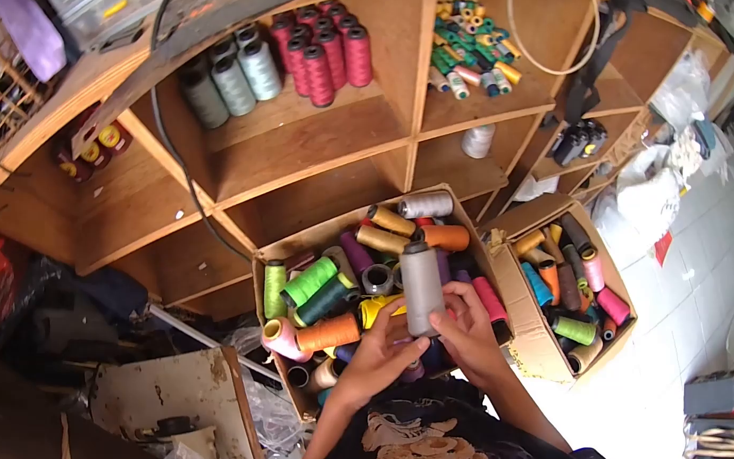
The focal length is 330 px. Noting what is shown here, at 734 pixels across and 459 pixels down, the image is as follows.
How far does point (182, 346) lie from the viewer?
3.077 ft

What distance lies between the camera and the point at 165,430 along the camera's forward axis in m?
0.47

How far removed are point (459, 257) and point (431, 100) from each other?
32.5 cm

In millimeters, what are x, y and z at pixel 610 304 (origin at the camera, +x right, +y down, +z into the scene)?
(645, 176, 665)

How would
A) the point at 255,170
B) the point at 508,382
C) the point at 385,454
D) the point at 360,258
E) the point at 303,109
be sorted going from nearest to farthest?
the point at 385,454
the point at 508,382
the point at 255,170
the point at 303,109
the point at 360,258

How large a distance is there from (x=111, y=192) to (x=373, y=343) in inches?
22.22

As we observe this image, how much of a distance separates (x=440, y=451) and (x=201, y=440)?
476 millimetres

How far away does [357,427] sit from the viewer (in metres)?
0.33

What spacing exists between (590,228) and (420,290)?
2.140ft

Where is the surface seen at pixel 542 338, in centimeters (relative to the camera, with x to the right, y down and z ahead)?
(40.5, 23.7, 63.6)

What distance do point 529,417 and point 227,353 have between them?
1.973 feet

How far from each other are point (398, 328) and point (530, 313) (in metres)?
0.40

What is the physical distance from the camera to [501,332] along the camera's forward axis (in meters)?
0.57

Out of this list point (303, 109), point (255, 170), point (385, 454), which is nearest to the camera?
point (385, 454)

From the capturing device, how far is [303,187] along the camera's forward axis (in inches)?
32.86

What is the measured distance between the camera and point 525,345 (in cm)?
73.5

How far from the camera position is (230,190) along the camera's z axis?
1.552 ft

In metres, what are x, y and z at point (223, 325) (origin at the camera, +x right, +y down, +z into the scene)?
(-0.540, 0.358, 1.112)

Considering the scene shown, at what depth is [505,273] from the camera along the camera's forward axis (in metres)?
0.71

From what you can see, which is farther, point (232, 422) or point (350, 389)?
point (232, 422)

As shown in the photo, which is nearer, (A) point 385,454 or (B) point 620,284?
(A) point 385,454

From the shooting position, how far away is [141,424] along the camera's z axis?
54.5 cm
